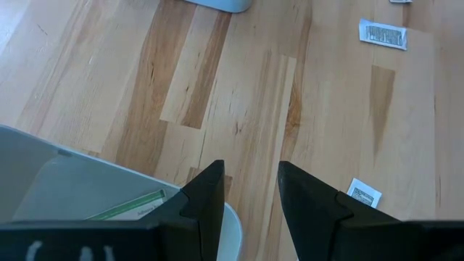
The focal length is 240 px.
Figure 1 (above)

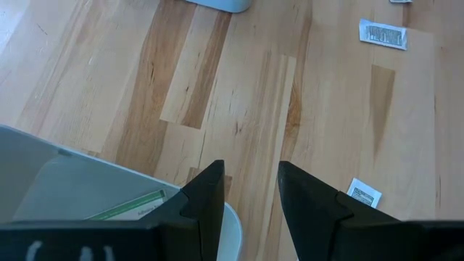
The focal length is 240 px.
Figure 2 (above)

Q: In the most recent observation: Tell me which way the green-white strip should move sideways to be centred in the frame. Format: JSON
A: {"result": "right"}
